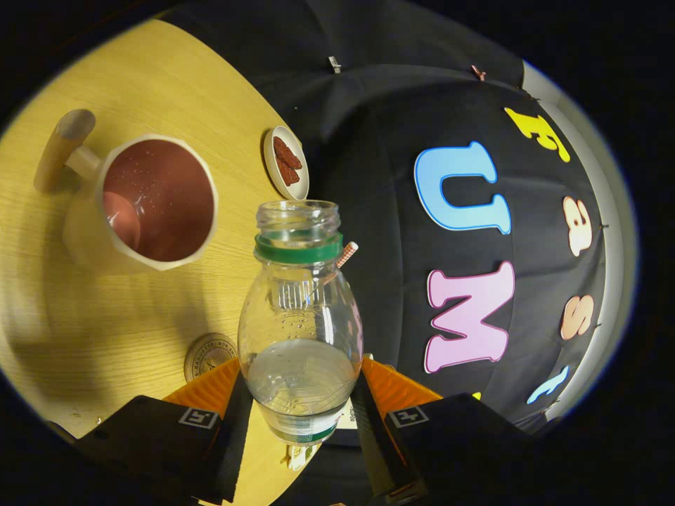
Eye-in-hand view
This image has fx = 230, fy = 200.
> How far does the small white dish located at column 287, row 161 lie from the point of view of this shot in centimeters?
51.4 cm
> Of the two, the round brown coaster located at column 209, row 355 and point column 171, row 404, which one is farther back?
the round brown coaster located at column 209, row 355
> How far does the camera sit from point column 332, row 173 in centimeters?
67.9 cm
